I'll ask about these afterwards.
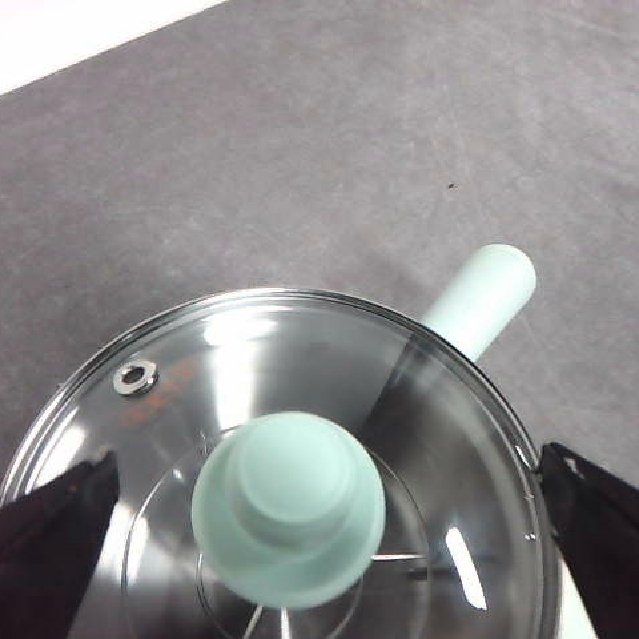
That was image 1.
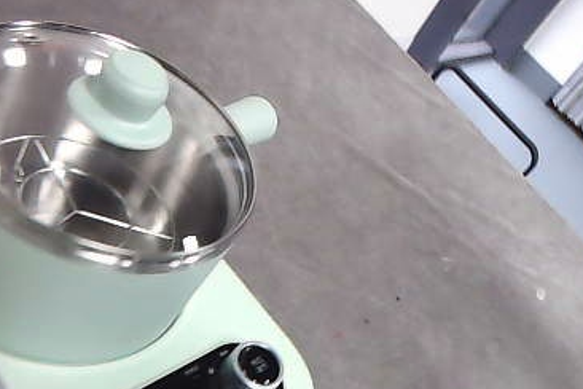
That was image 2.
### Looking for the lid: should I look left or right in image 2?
left

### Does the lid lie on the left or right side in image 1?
right

